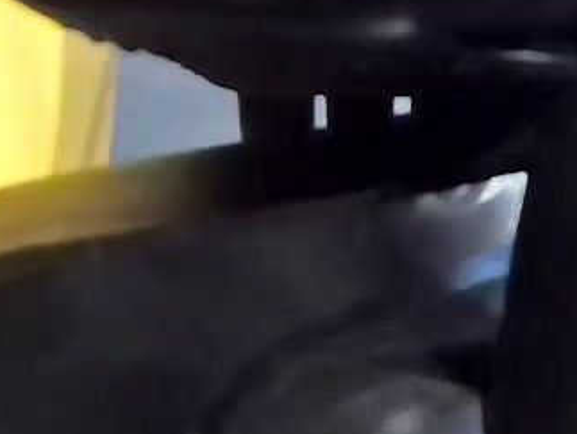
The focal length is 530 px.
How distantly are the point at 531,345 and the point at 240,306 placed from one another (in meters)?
0.036

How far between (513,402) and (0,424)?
6.1 cm

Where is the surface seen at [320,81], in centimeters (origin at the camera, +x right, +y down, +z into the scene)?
(0.4, -1.6, 6.3)

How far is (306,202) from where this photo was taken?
0.067 m

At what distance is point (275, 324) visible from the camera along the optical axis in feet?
0.233

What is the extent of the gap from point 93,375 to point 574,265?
0.057 metres

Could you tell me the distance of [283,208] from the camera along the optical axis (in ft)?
0.221

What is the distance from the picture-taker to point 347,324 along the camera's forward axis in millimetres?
71

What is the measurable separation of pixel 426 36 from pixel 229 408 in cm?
5.2

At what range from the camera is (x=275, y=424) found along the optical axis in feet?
0.244

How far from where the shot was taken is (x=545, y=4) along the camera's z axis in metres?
0.047

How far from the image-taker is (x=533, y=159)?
0.194 ft

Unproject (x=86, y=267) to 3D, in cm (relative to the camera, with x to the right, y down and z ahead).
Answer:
(-2.2, 0.6, 6.8)

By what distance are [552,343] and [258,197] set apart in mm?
39

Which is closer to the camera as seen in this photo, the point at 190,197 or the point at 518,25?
the point at 518,25

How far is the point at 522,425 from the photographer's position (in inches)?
2.53

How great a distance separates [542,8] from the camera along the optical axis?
4.7cm

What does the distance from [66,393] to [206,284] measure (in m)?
0.020

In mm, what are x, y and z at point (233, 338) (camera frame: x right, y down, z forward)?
(-7, 15, 71)
